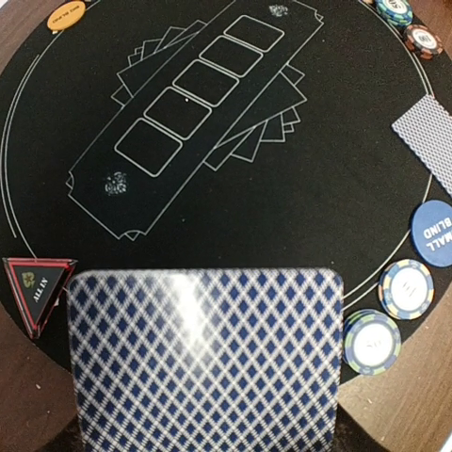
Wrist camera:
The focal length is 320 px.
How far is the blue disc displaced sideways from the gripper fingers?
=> 160 mm to the right
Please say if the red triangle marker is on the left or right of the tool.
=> Left
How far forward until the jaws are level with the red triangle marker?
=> 116 mm
